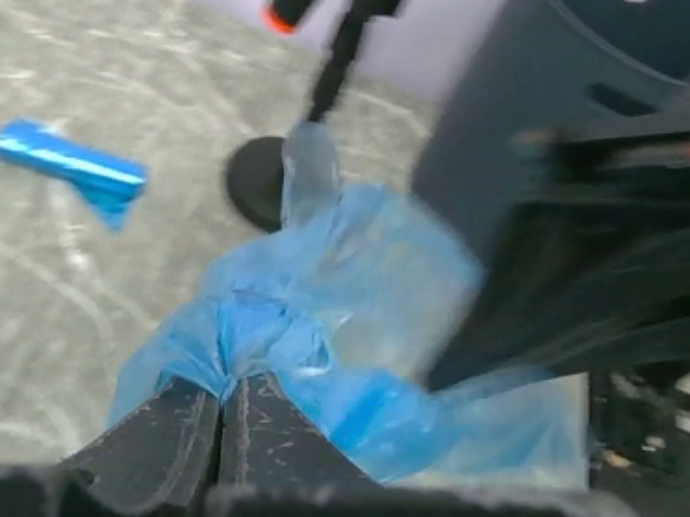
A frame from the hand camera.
[request] Quick check: how far is pixel (548, 308) from pixel (523, 6) (metres)? Roughly is fine. Tell me briefly.
[reply] Best guess: 0.36 m.
[request] Is pixel (548, 308) nearer the camera than pixel (379, 58) is?
[reply] yes
[request] Any idea how far pixel (36, 182) is from pixel (28, 28) (metres)? Roughly is fine. Tell me briefly.
[reply] ~0.19 m
[request] Tell me the distance from the viewpoint to pixel (36, 182). In metres, please. Roughly is fine. Tell me briefly.
[reply] About 0.56 m from the camera.
[request] i need the depth for pixel (523, 6)
In metres, please. Roughly is fine. Answer in a sentence.
[reply] It's roughly 0.54 m from the lens.
[request] is pixel (468, 95) closer than 1.2 m to the camera
[reply] yes
[request] I want to know how far pixel (28, 28) is from the camera. In metres, please. Roughly is fine. Answer in a sentence.
[reply] Pixel (28, 28) sits about 0.66 m away.
